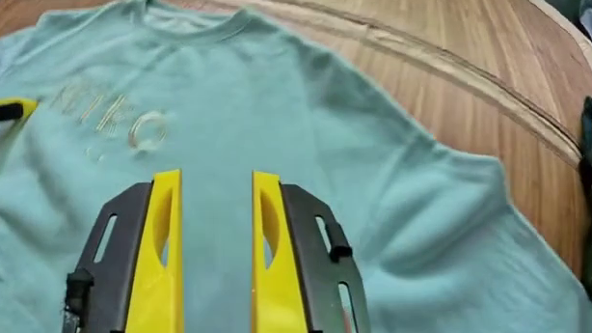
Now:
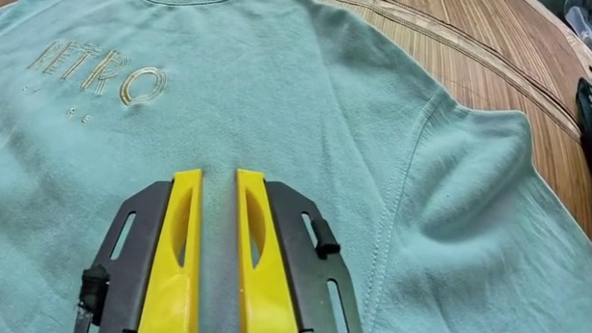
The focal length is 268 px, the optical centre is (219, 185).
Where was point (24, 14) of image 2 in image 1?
[42, 43]
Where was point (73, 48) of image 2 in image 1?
[88, 90]
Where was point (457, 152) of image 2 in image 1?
[426, 195]
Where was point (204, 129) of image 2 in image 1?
[198, 174]
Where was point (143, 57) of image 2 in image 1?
[148, 102]
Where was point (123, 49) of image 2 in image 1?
[131, 93]
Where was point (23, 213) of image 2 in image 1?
[53, 240]
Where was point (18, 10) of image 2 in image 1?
[36, 37]
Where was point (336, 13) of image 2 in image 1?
[323, 55]
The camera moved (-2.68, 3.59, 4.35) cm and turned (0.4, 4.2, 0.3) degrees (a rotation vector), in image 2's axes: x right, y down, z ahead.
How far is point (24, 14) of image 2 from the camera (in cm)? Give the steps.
In image 1: (42, 43)
Lens distortion: too large to triangulate
Depth by eye ≈ 35.2 cm
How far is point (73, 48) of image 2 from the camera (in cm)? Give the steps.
In image 1: (88, 90)
Lens distortion: too large to triangulate
Depth by eye ≈ 27.2 cm
